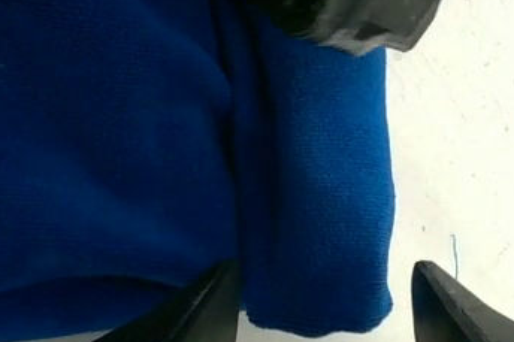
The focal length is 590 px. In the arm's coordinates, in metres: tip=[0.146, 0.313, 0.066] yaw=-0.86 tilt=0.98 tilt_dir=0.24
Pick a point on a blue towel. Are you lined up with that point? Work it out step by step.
Blue towel: at (76, 127)
Going straight down, the gripper lands at: (283, 265)
Gap right in the image ≈ -0.051 m
Gap up in the image ≈ 0.037 m
Image right, in the arm's axes = (cos(yaw), sin(yaw)) = (cos(-0.86), sin(-0.86)) = (0.652, -0.758)
Image up, in the arm's axes = (-sin(yaw), cos(yaw)) = (0.758, 0.652)
Move = gap right × image right + gap up × image up = -0.051 × (0.652, -0.758) + 0.037 × (0.758, 0.652) = (-0.005, 0.063) m
Target = tip + move = (0.146, 0.313) + (-0.005, 0.063) = (0.141, 0.376) m
Length of the move = √((-0.005)² + 0.063²) = 0.063 m
Lined up (within 0.02 m)? 0.063 ≥ 0.02, so no
